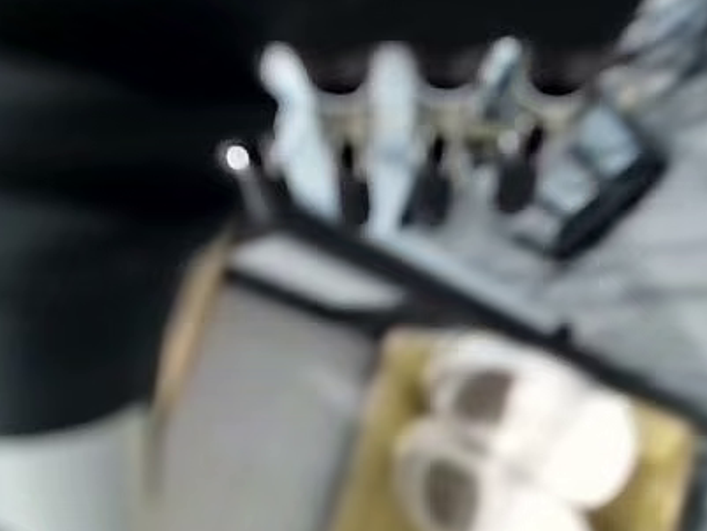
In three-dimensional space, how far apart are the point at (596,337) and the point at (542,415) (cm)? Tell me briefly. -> Straight line: 46 cm.
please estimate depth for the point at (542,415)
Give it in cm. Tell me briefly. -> The point at (542,415) sits about 49 cm away.
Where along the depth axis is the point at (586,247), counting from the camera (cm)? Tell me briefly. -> The camera is 99 cm from the point at (586,247).
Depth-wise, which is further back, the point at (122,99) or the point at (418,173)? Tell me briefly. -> The point at (418,173) sits farther back.
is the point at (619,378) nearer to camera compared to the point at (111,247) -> No
